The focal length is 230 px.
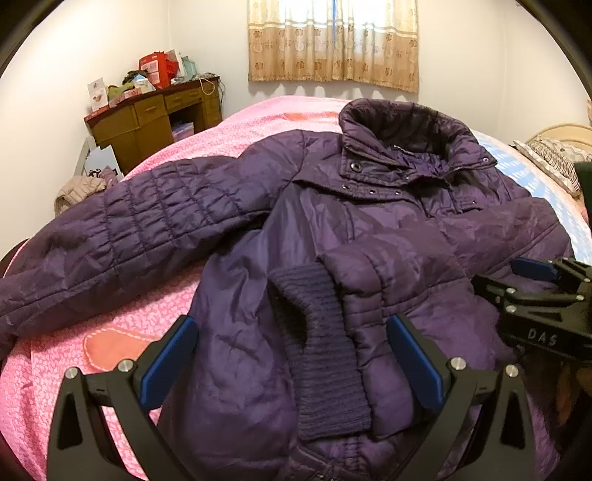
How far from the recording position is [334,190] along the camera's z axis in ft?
0.655

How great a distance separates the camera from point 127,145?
108.0 centimetres

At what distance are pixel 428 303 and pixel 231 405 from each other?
0.114 meters

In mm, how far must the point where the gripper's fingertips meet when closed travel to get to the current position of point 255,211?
74

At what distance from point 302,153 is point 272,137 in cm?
5.9

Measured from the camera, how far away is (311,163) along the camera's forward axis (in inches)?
9.23

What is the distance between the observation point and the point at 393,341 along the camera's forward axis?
9.3 centimetres

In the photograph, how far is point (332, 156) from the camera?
24.4 cm

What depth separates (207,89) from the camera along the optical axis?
151.1cm

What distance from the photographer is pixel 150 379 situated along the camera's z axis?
0.061m

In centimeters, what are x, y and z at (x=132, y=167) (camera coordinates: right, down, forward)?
(-105.4, -56.9, 119.1)

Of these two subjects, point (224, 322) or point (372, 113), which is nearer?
point (224, 322)

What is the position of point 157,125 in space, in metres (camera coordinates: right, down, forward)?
(-0.862, -0.824, 1.144)

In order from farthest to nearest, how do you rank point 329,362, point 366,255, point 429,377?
point 366,255, point 329,362, point 429,377

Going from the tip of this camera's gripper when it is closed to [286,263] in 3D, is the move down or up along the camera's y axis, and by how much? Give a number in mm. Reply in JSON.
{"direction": "up", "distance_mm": 28}

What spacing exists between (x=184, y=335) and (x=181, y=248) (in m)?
0.064

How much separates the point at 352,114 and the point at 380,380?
29.2 centimetres

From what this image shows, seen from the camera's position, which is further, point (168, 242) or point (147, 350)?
point (168, 242)

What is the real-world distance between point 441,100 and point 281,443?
2.280 metres

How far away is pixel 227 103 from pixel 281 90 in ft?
1.801

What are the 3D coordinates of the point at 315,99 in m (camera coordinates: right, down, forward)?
(0.116, -0.681, 0.854)

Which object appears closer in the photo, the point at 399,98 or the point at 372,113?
the point at 372,113

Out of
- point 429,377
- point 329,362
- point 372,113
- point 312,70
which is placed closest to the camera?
point 429,377

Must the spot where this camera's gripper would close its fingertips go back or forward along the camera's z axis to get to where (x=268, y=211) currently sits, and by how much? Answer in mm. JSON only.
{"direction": "forward", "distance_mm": 34}

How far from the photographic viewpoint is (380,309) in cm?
10.3

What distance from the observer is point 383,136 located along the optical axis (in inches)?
12.25

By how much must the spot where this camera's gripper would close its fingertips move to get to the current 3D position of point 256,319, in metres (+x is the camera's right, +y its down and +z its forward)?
(-0.016, 0.000, -0.020)
